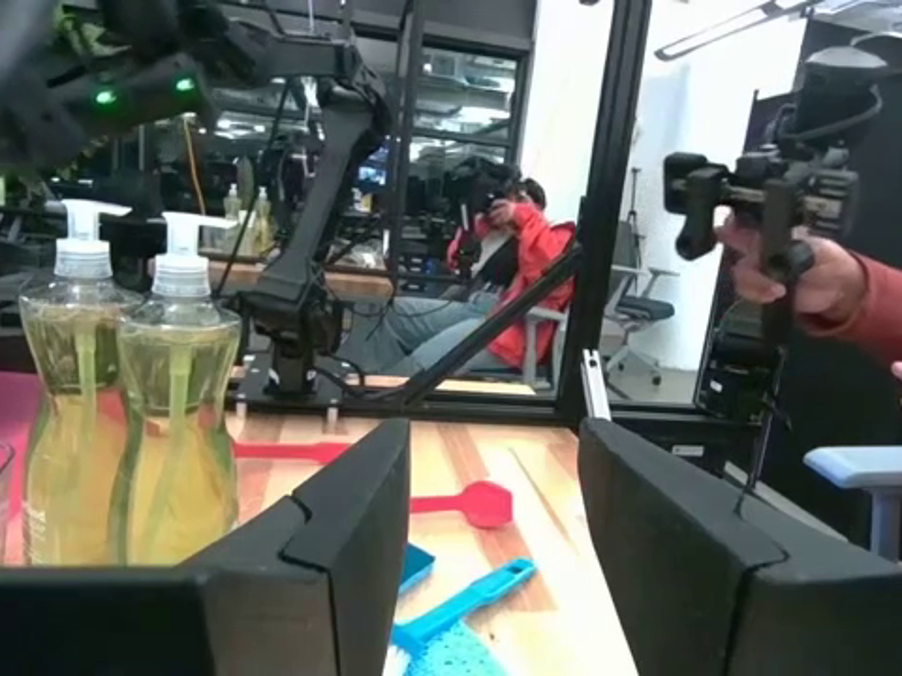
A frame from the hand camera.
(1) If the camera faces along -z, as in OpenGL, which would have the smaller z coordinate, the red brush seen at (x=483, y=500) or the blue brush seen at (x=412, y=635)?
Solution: the red brush
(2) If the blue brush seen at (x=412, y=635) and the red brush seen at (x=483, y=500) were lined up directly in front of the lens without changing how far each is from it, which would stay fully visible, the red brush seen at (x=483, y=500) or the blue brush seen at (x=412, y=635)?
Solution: the blue brush
